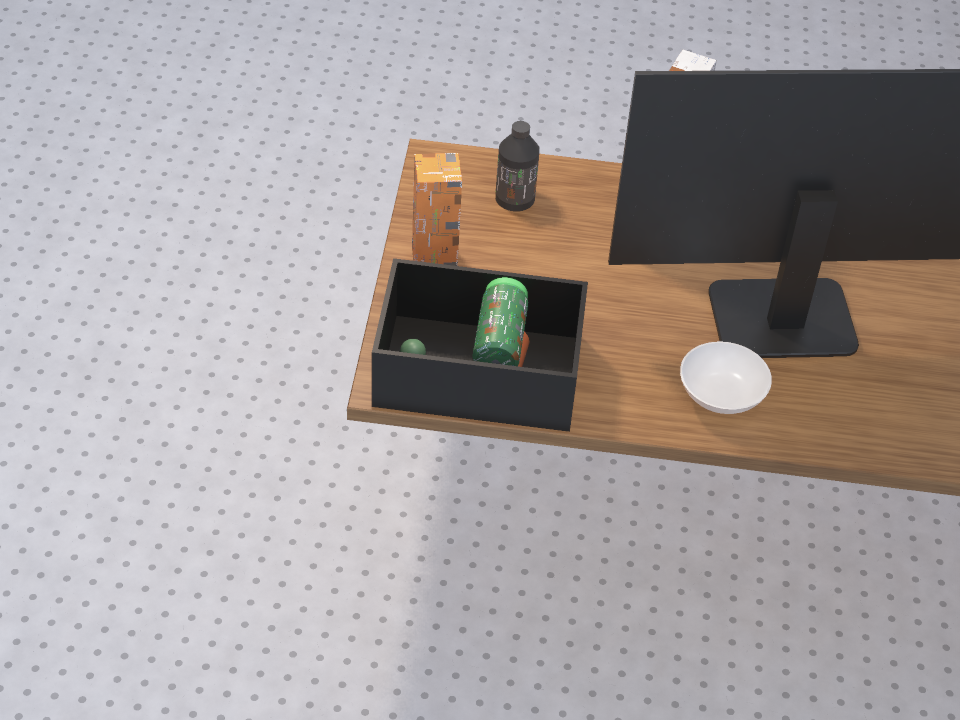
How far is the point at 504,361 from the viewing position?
2.536 metres

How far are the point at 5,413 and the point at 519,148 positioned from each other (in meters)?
1.256

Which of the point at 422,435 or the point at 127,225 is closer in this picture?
the point at 422,435

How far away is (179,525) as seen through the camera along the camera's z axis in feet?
10.730

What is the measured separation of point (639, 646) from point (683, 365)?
0.710 meters

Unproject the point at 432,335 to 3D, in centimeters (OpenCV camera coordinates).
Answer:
(-7.4, -3.8, 270.9)

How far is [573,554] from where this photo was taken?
3.269 meters

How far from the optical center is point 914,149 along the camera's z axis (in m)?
2.523

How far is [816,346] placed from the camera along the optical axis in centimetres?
272.4

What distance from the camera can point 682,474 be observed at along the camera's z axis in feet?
11.203

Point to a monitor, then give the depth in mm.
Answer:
(789, 188), 2561 mm

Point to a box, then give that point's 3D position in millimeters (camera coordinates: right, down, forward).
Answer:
(436,208), at (-68, -236, 2697)

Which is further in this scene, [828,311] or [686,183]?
[828,311]

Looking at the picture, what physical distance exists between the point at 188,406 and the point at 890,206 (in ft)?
4.976

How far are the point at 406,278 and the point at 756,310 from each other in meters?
0.566

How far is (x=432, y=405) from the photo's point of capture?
2587 mm

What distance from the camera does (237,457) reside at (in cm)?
338.9

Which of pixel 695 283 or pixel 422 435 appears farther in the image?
pixel 422 435

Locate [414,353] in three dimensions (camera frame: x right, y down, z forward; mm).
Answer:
(-100, -10, 2637)
